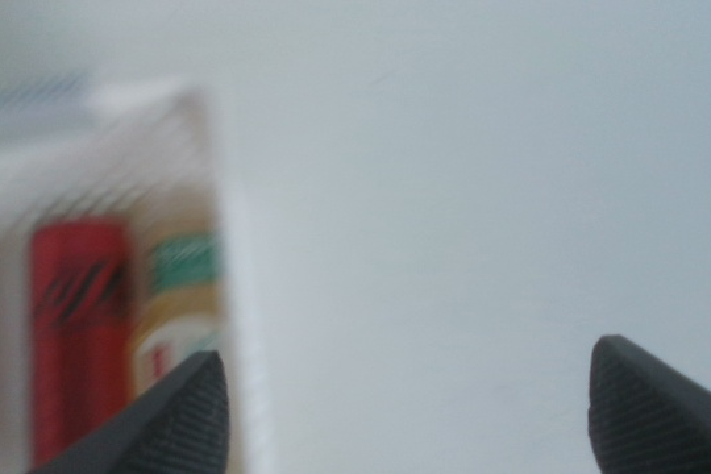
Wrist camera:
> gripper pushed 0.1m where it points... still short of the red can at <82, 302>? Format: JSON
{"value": true}
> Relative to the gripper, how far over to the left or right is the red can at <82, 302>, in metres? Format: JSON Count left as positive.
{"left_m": 0.171}
